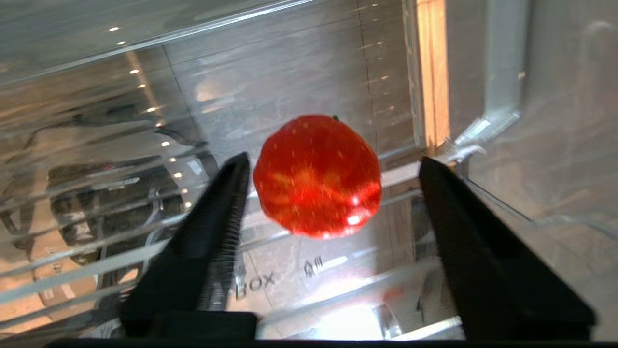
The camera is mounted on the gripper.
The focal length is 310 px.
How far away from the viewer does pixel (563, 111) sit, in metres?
About 0.180 metres

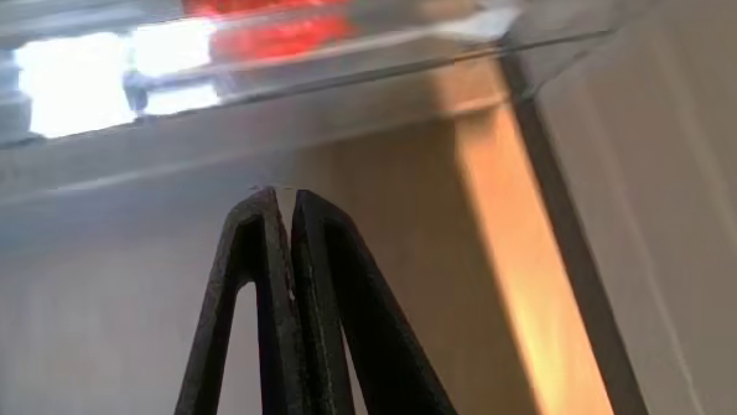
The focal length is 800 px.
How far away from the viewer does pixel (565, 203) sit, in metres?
About 0.442 metres

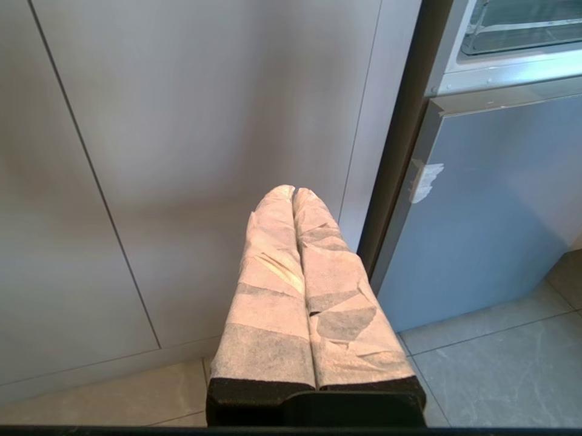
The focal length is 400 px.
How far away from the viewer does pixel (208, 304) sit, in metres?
About 0.970 metres

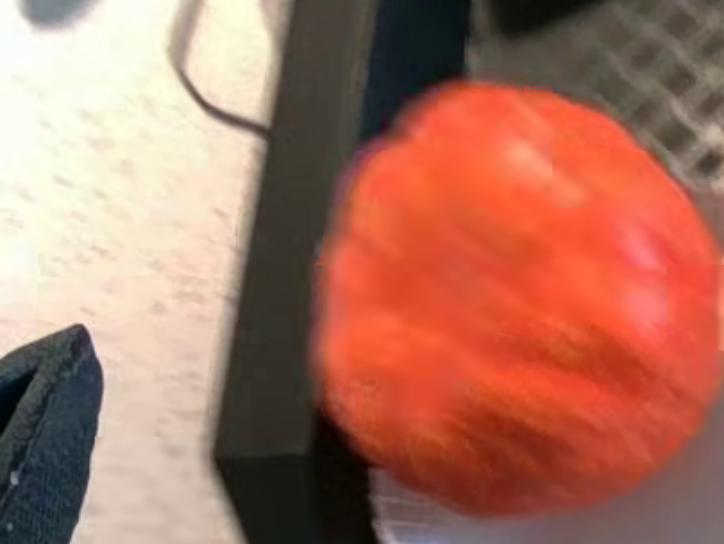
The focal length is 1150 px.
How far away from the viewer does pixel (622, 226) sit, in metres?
About 0.197 metres

